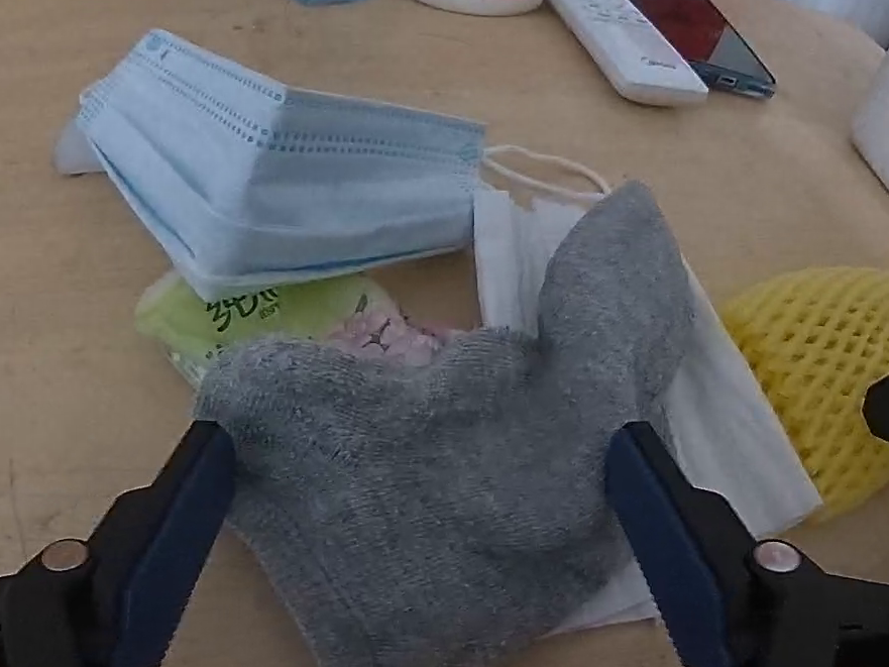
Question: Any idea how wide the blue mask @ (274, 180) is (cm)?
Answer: 4.8 centimeters

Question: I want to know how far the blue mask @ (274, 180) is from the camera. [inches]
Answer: 5.1 inches

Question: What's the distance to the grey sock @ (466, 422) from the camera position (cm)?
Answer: 12.2 centimeters

